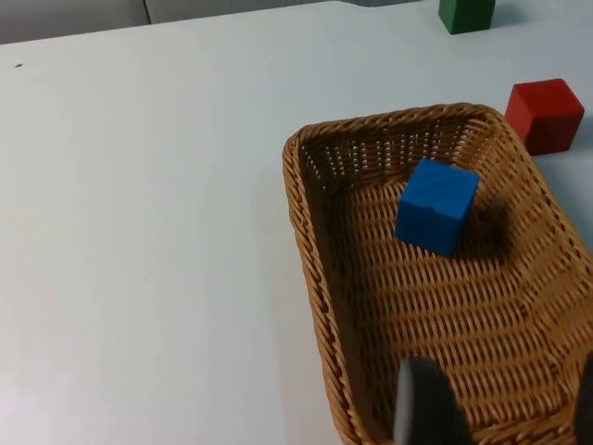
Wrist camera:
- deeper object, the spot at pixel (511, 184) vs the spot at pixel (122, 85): The spot at pixel (122, 85)
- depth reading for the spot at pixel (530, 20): 70.2 cm
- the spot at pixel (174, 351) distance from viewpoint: 44.8 cm
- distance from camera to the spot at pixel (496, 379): 40.9 cm
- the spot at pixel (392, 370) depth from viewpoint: 41.7 cm
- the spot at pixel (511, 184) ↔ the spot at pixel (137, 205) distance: 34.0 cm
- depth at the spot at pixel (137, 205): 54.9 cm
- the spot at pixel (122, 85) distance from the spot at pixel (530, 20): 49.9 cm
